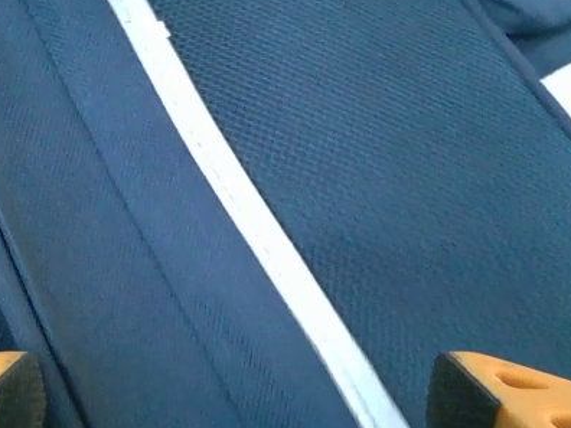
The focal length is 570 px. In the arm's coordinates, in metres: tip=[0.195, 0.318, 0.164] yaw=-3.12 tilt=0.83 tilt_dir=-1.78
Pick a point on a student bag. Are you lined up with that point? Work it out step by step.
Student bag: pixel (351, 77)
Where the gripper would land if it went straight down: (205, 376)
Error right in the image ≈ 0.040 m
Error up in the image ≈ 0.076 m
Image right, in the arm's axes = (cos(yaw), sin(yaw)) = (cos(-3.12), sin(-3.12)) = (-1.000, -0.022)
Image up, in the arm's axes = (-sin(yaw), cos(yaw)) = (0.022, -1.000)
Move = error right × image right + error up × image up = 0.040 × (-1.000, -0.022) + 0.076 × (0.022, -1.000) = (-0.038, -0.077) m
Goal = tip + move = (0.195, 0.318) + (-0.038, -0.077) = (0.157, 0.241) m
Distance to move = √((-0.038)² + (-0.077)²) = 0.086 m
Lined up (within 0.02 m)? 0.086 ≥ 0.02, so no
